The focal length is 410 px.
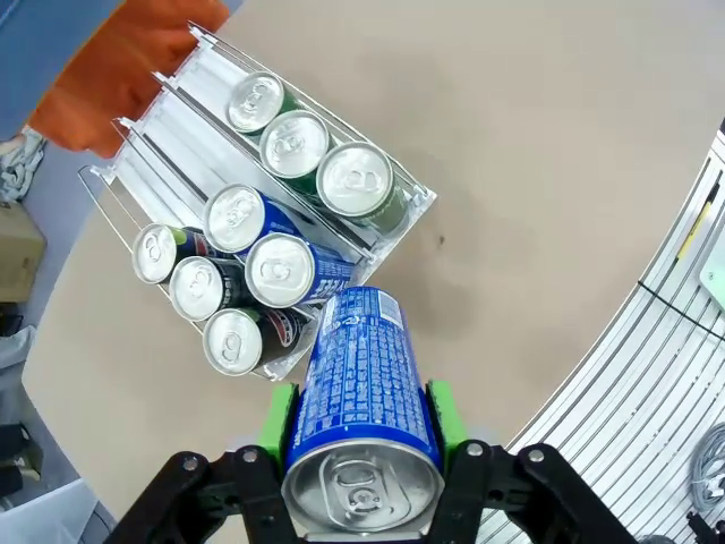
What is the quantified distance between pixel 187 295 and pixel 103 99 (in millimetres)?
417

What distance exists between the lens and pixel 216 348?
30.3 cm

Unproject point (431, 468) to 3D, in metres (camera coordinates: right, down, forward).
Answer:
(0.018, 0.052, 0.100)

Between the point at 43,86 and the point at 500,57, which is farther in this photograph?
the point at 500,57

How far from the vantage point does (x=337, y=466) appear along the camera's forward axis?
102 mm

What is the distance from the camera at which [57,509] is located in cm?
111.8

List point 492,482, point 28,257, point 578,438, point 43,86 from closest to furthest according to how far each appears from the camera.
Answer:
1. point 492,482
2. point 43,86
3. point 578,438
4. point 28,257

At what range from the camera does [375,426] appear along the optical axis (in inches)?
4.12

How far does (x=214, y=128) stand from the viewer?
0.44 meters

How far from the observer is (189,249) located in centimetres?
33.1

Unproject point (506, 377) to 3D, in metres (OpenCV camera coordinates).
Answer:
(0.141, 0.103, 0.379)

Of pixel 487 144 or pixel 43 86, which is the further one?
pixel 487 144

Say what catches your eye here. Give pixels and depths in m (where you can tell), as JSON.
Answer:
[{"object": "dispenser", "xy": [408, 204]}, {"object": "blue cans", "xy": [282, 269], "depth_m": 0.276}, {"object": "blue-and-white can", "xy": [363, 397], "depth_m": 0.117}]

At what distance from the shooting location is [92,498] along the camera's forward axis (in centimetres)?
140.6

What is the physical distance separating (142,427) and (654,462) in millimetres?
733

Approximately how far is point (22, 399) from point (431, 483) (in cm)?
261.0

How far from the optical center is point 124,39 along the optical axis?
1.401 feet

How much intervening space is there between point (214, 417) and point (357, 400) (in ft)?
1.28
